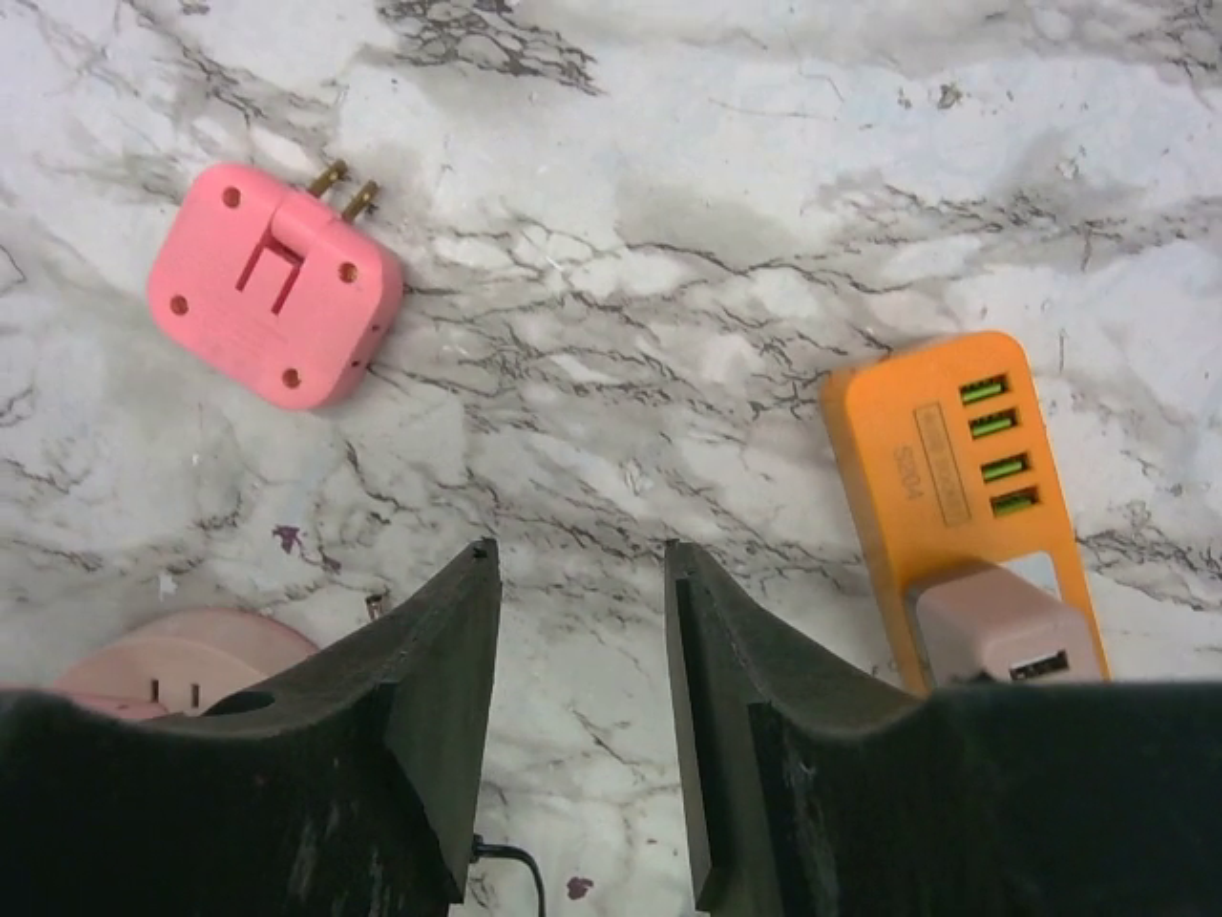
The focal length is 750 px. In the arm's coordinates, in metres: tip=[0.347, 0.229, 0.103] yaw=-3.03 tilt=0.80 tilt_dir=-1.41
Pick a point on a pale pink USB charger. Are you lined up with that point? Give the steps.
Pale pink USB charger: pixel (270, 287)
Going straight down, the gripper lands at: (615, 506)
Gap right in the image: about -0.098 m
Gap up in the image: about 0.067 m
Image right, in the arm's axes = (cos(yaw), sin(yaw)) = (cos(-3.03), sin(-3.03)) = (-0.994, -0.111)
Image up, in the arm's axes = (-sin(yaw), cos(yaw)) = (0.111, -0.994)
Move = gap right * image right + gap up * image up = -0.098 * (-0.994, -0.111) + 0.067 * (0.111, -0.994) = (0.105, -0.056) m
Target = tip + move = (0.347, 0.229) + (0.105, -0.056) = (0.452, 0.173) m
Distance to move = sqrt(0.105^2 + (-0.056)^2) = 0.119 m
Lined up (within 0.02 m)? 0.119 >= 0.02, so no
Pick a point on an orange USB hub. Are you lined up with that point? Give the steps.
Orange USB hub: pixel (936, 425)
Going straight down, the gripper lands at: (615, 506)
Gap right in the image: about 0.088 m
Gap up in the image: about 0.025 m
Image right, in the arm's axes = (cos(yaw), sin(yaw)) = (cos(-3.03), sin(-3.03)) = (-0.994, -0.111)
Image up, in the arm's axes = (-sin(yaw), cos(yaw)) = (0.111, -0.994)
Move = gap right * image right + gap up * image up = 0.088 * (-0.994, -0.111) + 0.025 * (0.111, -0.994) = (-0.085, -0.035) m
Target = tip + move = (0.347, 0.229) + (-0.085, -0.035) = (0.262, 0.194) m
Distance to move = sqrt((-0.085)^2 + (-0.035)^2) = 0.092 m
Lined up (within 0.02 m)? 0.092 >= 0.02, so no
